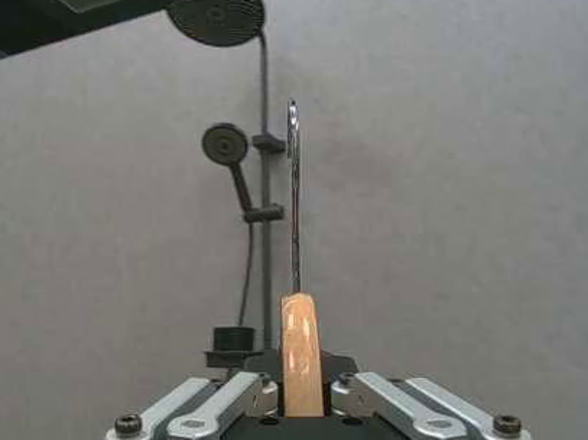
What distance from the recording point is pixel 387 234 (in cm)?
112.7

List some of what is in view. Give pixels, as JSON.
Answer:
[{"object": "hanger", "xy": [301, 349]}]

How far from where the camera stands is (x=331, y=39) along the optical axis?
1.273 m

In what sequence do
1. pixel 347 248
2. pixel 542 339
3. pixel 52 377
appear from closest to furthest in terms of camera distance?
pixel 542 339 → pixel 347 248 → pixel 52 377

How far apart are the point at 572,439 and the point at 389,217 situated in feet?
1.822

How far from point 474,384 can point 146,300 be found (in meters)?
0.825

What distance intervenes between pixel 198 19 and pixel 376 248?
63.1 cm

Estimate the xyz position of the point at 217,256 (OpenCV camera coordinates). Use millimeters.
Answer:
(-195, 93, 1264)

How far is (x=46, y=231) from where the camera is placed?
1483mm

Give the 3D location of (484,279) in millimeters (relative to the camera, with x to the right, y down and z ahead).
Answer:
(393, 123, 1039)

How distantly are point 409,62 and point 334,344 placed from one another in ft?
2.226

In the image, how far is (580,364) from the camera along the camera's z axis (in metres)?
0.950

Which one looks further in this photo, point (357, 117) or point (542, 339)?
point (357, 117)

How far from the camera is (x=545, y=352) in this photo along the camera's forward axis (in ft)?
3.193

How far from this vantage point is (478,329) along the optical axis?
1022 mm

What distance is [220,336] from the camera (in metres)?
1.118

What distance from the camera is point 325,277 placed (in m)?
1.157
